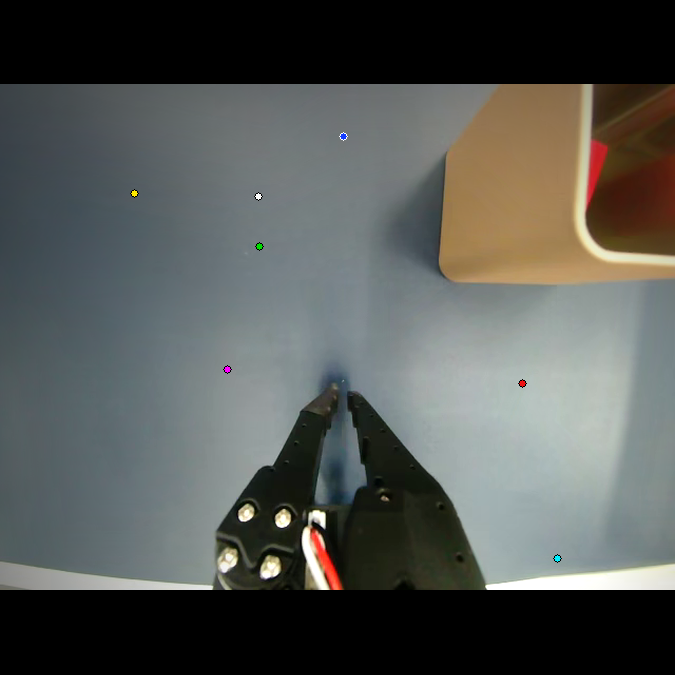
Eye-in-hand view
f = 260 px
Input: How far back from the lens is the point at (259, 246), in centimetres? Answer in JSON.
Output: {"result_cm": 15.1}
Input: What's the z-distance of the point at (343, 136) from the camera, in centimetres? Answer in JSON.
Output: {"result_cm": 14.7}
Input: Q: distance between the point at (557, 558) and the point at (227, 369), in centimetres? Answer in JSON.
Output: {"result_cm": 24.4}
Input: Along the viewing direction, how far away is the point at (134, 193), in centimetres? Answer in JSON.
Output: {"result_cm": 14.8}
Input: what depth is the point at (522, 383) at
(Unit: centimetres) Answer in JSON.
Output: {"result_cm": 15.7}
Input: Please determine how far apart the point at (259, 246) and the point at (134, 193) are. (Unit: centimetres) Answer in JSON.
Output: {"result_cm": 7.8}
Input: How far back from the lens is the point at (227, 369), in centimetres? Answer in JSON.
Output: {"result_cm": 15.5}
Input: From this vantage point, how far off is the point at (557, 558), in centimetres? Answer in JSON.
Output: {"result_cm": 16.5}
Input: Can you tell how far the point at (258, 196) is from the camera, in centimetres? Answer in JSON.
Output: {"result_cm": 14.9}
